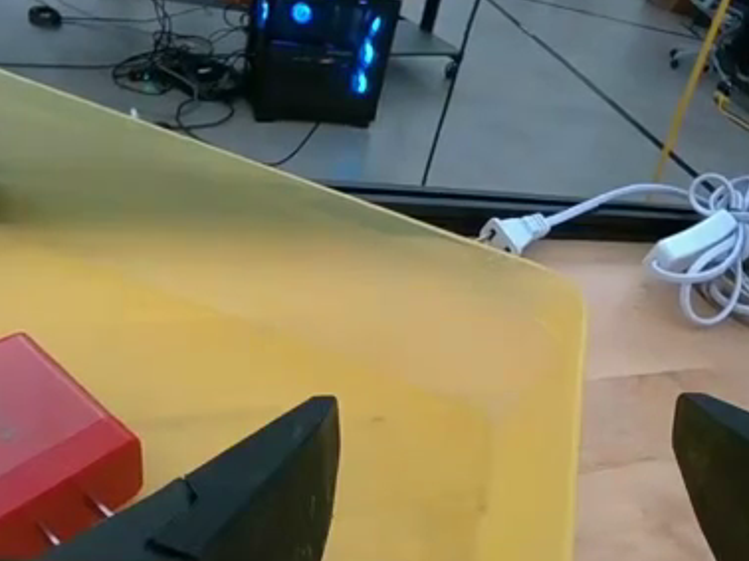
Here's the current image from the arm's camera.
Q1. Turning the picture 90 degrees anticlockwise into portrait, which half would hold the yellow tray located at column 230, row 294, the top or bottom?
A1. bottom

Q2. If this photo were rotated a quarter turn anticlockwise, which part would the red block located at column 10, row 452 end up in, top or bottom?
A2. bottom

